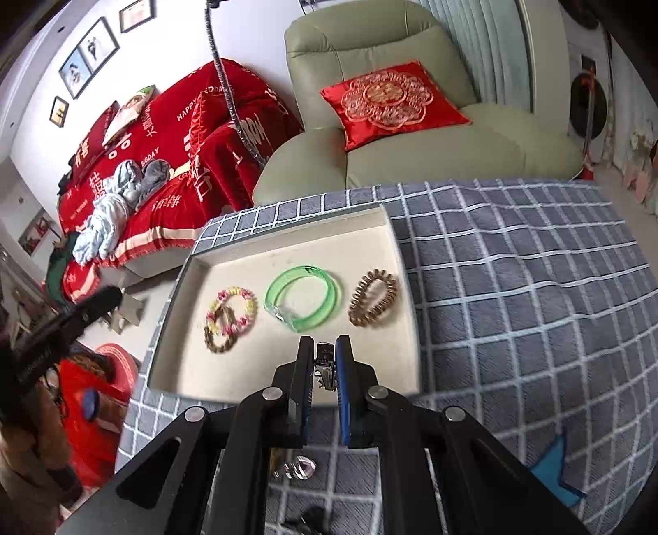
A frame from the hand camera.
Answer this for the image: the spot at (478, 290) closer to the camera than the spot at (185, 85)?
Yes
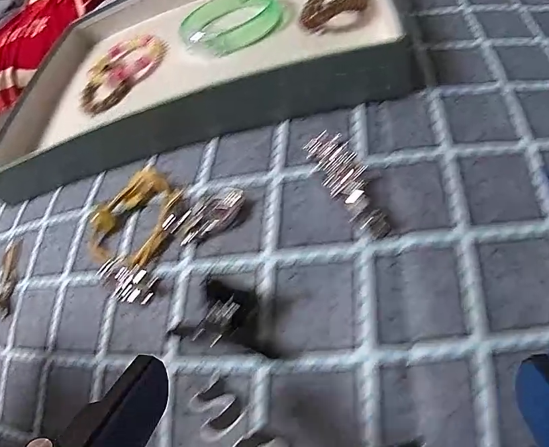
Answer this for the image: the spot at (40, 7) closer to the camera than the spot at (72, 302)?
No
